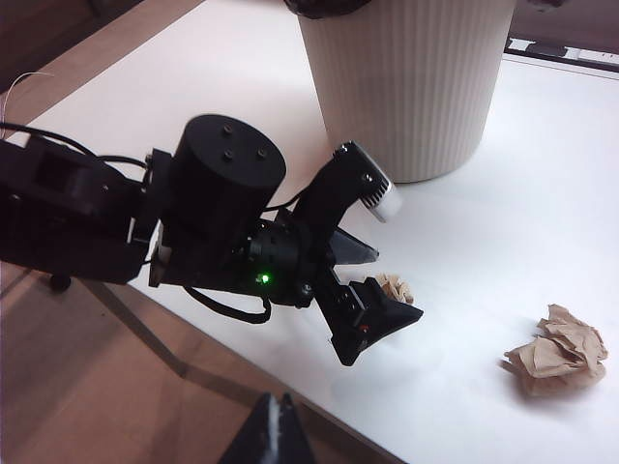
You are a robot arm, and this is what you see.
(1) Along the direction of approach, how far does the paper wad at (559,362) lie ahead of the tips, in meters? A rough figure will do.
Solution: 0.17 m
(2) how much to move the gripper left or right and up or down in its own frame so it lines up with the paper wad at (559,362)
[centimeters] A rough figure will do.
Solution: Right by 19 cm and down by 17 cm
